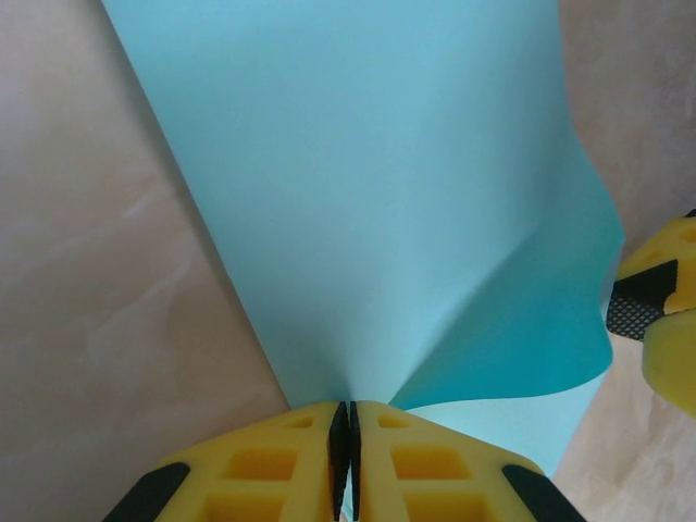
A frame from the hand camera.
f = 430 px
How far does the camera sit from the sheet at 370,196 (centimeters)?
~8.7cm.
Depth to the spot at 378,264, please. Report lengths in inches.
~3.6in.
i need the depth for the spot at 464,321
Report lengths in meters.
~0.103m.
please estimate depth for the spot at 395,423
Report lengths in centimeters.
~8.0cm.
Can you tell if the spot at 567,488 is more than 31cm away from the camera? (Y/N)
N.
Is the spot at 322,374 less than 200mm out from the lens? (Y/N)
Y.
